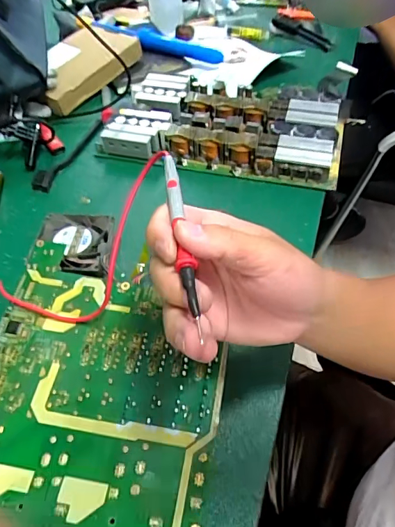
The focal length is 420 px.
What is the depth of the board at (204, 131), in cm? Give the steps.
Edge pixels: (110, 116), (341, 150)
Actual size ≈ 34.6 cm
Size in the image = √((341 - 110)² + (150 - 116)²) = 233 px
Depth = focal length × actual size / size in the image = 420 × 34.6 / 233 = 62.4 cm
